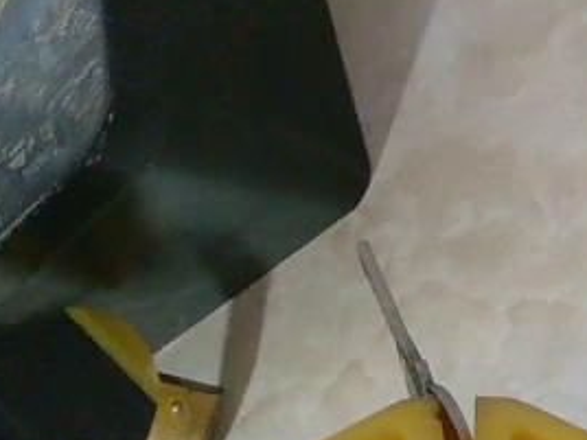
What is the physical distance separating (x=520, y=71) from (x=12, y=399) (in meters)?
0.149

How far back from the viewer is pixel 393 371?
23.9cm

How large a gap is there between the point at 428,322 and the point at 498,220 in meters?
0.034

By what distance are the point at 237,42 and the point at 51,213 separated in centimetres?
6.6

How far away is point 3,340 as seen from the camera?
0.759ft

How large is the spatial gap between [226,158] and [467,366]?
0.081 m

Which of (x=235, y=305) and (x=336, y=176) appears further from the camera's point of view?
(x=235, y=305)

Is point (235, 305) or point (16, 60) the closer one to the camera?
point (16, 60)

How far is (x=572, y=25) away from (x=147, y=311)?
0.163 meters

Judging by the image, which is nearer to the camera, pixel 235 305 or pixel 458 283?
pixel 458 283

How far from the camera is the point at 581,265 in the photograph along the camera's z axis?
0.647 feet

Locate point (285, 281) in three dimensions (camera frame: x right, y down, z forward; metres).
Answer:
(-0.001, 0.019, 0.281)

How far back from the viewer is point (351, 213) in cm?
26.2

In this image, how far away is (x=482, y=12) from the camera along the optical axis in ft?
0.764

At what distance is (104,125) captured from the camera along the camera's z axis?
20.5cm

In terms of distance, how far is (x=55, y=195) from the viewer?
0.218m

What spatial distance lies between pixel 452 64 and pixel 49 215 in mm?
113

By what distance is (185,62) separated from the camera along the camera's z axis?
22.4 cm

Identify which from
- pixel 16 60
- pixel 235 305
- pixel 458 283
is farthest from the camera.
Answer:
pixel 235 305

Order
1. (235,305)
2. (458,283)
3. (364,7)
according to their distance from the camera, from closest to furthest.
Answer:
(458,283)
(364,7)
(235,305)

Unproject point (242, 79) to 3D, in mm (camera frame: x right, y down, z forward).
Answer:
(-13, -38, 236)

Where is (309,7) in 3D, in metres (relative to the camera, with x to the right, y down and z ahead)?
(0.005, -0.069, 0.277)

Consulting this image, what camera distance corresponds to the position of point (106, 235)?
23.8 centimetres
